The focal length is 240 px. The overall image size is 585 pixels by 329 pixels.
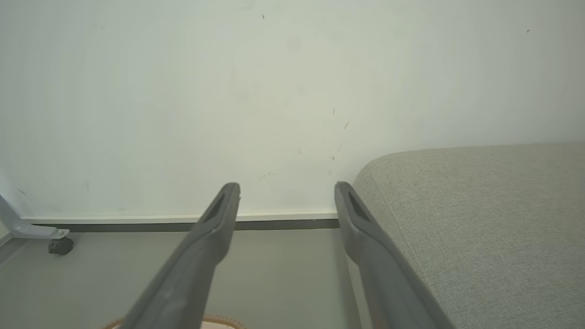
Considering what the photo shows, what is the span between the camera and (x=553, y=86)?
1.698 ft

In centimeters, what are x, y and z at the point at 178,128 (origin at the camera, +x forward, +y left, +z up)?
(62.6, 29.5, 9.4)

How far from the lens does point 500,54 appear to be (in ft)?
1.638

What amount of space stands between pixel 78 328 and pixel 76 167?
1.460ft

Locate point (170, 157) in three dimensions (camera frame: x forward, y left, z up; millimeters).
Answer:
(667, 339, 22)

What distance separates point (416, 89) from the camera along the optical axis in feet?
1.793

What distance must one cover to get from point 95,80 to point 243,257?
591 millimetres

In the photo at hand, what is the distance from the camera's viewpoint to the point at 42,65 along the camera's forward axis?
22.48 inches

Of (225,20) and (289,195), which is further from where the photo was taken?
(289,195)

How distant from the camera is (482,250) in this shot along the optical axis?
9.72 inches

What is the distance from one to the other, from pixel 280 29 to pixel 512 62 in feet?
1.657

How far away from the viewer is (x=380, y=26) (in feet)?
1.623

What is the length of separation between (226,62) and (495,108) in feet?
2.082

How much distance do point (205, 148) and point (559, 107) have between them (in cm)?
88.5

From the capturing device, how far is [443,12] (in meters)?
0.474

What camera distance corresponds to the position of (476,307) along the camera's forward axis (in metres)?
0.208

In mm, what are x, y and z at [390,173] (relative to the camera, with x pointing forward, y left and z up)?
(417, -174, -15)

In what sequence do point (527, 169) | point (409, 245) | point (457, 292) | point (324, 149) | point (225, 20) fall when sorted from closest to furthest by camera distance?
point (457, 292) → point (409, 245) → point (527, 169) → point (225, 20) → point (324, 149)

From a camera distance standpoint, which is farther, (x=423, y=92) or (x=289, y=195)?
(x=289, y=195)

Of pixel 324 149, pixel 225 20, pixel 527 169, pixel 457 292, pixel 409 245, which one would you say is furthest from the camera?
pixel 324 149

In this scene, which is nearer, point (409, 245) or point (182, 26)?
point (409, 245)

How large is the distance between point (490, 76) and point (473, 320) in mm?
542

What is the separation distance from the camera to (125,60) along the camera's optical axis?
1.825 feet
